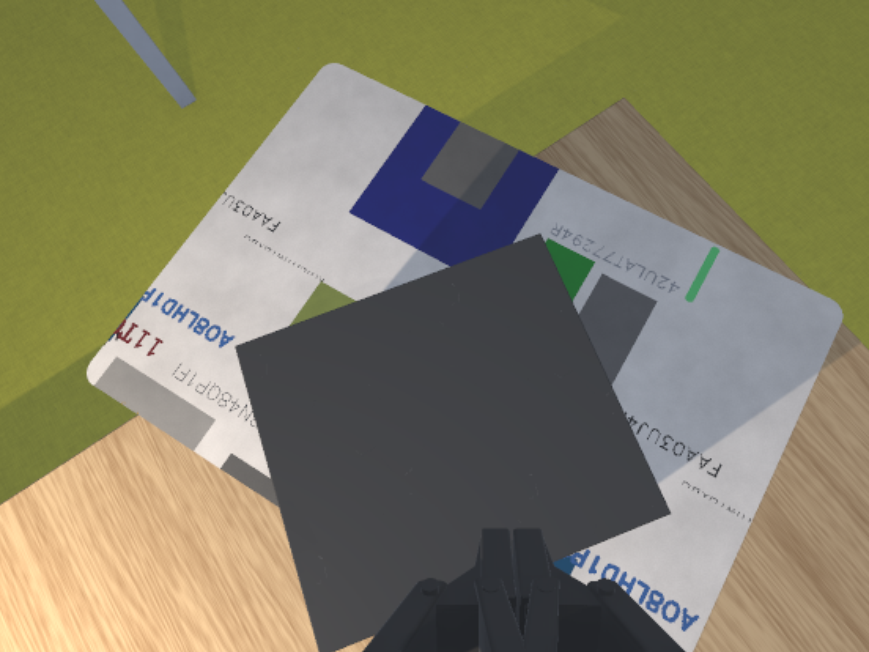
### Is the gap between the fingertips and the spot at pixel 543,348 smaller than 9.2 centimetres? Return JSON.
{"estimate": false}

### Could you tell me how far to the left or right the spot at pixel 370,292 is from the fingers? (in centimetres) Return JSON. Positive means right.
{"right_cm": -9.0}

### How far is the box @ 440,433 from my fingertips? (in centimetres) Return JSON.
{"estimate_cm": 10.1}

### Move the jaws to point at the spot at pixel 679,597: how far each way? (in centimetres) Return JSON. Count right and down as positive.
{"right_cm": 11.7, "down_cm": 13.1}

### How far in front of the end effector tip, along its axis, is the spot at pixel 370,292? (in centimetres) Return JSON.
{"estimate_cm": 24.4}

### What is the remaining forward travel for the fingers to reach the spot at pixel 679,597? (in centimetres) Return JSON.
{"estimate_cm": 12.3}

